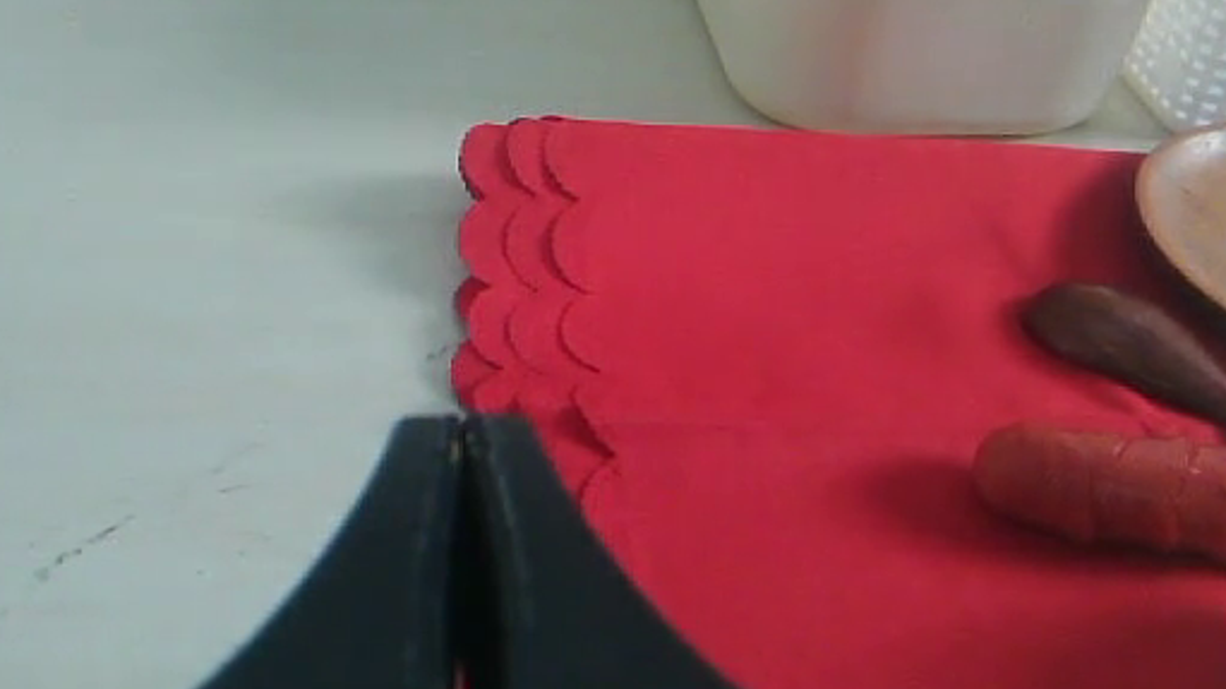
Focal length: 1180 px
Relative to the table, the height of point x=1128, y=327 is 2.1 centimeters.
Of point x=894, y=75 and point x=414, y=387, point x=894, y=75 is higher.
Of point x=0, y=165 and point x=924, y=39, point x=0, y=165 is lower.
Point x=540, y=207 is 2.0 centimeters above the table.
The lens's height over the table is 26.6 centimeters.
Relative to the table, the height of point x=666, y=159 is 2.2 centimeters.
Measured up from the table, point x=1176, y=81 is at 1.9 centimeters.
